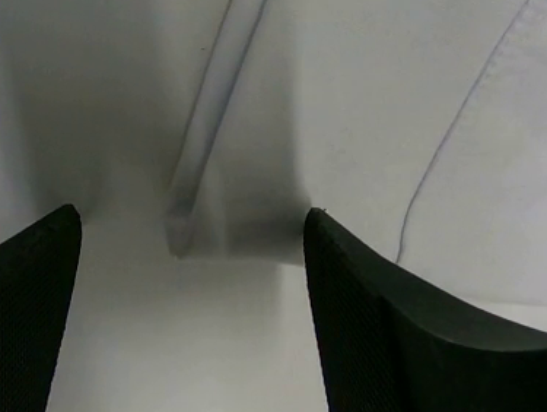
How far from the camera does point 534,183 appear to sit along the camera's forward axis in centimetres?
19.1

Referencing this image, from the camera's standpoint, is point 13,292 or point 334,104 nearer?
point 13,292

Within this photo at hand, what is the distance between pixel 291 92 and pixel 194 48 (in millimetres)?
28

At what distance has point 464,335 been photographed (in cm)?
7.4

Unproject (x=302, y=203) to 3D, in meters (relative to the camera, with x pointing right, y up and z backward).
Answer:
(0.008, 0.001, -0.167)

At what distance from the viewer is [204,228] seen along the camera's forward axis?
0.163 meters

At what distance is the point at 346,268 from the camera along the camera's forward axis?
0.348 feet

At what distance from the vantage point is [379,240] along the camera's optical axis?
188mm

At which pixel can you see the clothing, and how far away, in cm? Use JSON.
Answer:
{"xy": [492, 19], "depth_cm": 14.4}

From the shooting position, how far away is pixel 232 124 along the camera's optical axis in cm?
14.2

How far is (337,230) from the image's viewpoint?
0.419ft

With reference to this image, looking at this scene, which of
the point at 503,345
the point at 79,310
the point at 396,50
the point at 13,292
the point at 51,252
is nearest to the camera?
the point at 503,345

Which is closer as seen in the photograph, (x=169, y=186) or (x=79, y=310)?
(x=169, y=186)

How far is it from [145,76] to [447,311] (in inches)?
3.16

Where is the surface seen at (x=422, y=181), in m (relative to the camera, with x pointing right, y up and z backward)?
(0.044, 0.007, -0.175)

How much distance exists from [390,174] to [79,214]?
0.088 metres

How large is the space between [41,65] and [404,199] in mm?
112

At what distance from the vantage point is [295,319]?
0.202m
